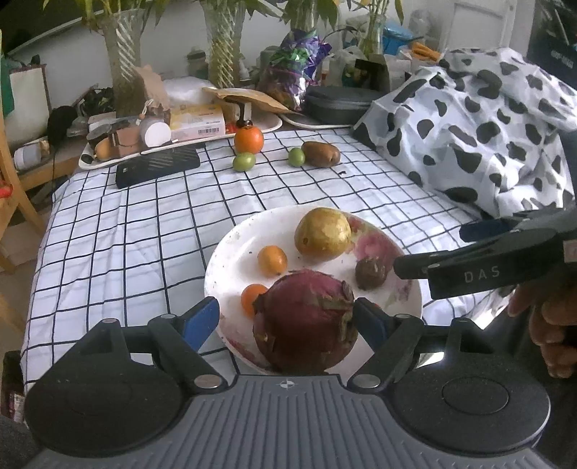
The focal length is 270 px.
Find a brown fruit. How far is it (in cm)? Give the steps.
Pixel: (321, 153)
Edge pixels: (303, 153), (340, 157)
Size in pixels = sqrt((340 - 303)^2 + (157 - 153)^2) = 37 px
True size ≈ 6.1 cm
Distance = focal length * true size / size in pixels = 270 * 6.1 / 37 = 44.5 cm
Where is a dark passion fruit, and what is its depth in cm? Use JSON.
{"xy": [371, 274], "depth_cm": 25.4}
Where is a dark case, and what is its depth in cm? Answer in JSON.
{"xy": [339, 101], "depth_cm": 50.0}
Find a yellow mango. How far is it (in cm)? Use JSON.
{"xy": [323, 235], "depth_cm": 24.9}
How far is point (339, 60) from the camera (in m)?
0.64
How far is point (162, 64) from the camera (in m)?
0.80
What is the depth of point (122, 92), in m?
0.46
